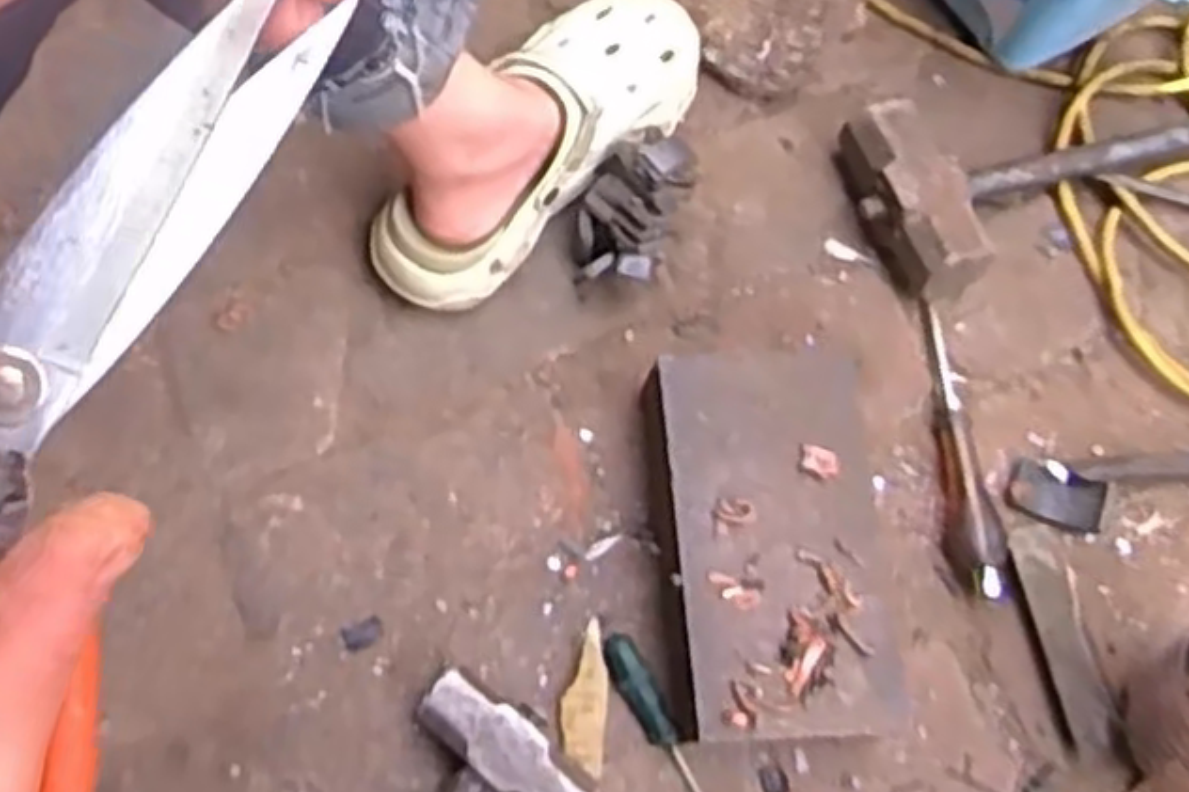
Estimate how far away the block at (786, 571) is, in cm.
73.0
